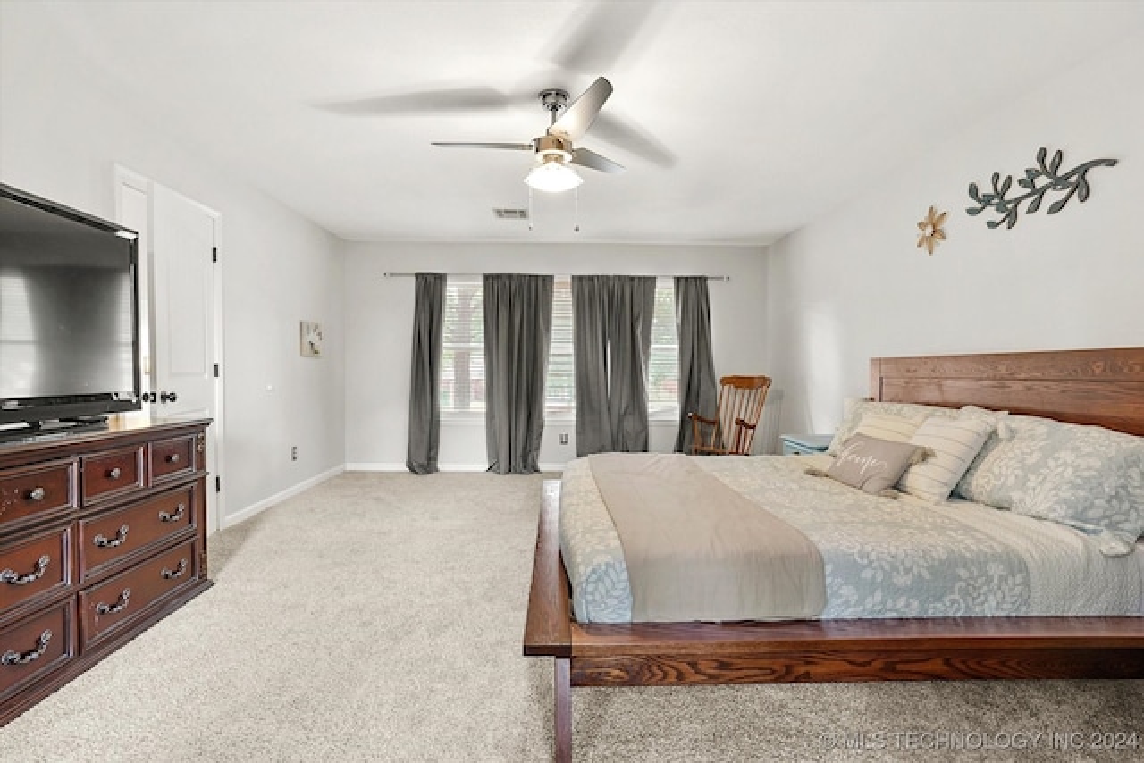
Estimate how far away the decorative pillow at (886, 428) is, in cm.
273.6
